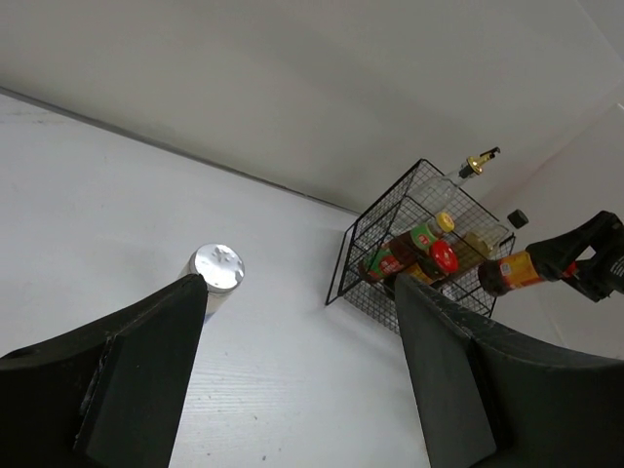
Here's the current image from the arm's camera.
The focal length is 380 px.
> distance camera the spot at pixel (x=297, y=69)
619 millimetres or so.
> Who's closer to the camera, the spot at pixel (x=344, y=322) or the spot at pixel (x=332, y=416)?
That would be the spot at pixel (x=332, y=416).
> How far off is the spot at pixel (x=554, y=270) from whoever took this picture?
It's 541 millimetres away.
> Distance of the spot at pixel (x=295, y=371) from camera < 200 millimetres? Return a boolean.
false
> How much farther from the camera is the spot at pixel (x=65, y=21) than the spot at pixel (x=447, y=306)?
397 millimetres farther.
